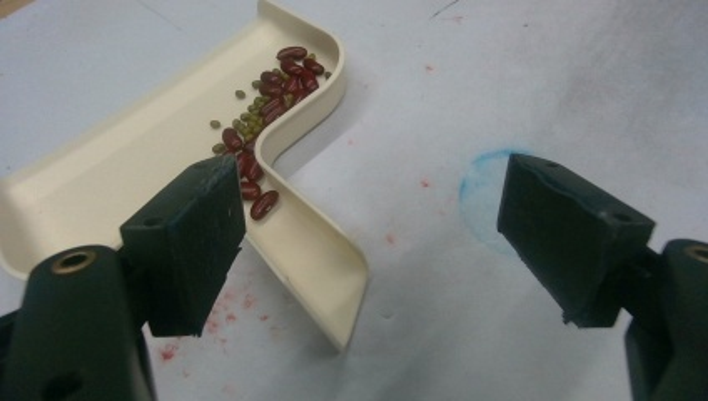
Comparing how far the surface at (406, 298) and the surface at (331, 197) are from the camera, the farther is the surface at (331, 197).
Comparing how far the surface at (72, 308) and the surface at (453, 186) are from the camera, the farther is the surface at (453, 186).
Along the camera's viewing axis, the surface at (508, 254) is 0.134 meters out.
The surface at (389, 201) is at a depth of 0.152 meters.
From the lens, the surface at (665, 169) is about 0.142 meters away.
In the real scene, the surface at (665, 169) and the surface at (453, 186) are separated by 0.082 meters, point to point.
